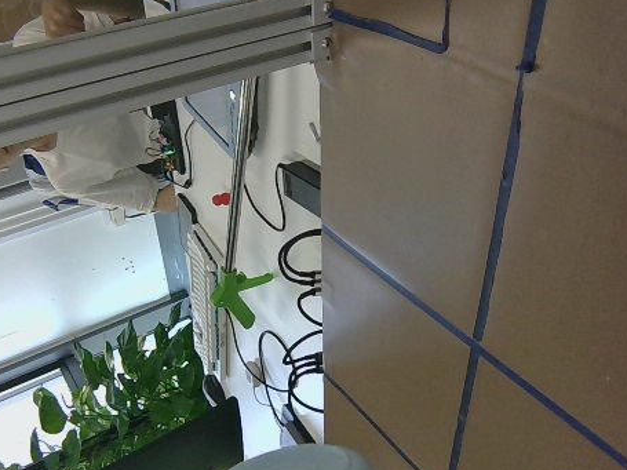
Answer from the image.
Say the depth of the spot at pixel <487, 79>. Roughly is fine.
Somewhere near 47 centimeters.
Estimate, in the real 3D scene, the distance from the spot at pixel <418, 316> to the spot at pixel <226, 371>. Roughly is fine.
About 98 centimeters.
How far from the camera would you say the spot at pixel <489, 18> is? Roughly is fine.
Its depth is about 45 centimeters.
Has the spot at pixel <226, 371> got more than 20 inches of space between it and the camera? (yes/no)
Yes
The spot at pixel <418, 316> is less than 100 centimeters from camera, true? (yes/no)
Yes
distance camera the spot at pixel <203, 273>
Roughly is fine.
Around 131 centimeters.
